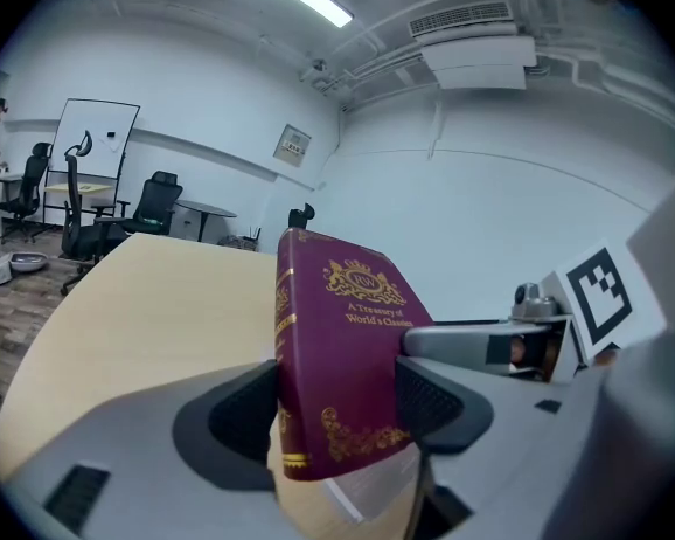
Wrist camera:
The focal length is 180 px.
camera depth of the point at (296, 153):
2.37 m.
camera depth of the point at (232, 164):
2.01 m.
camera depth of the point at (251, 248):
2.47 m.
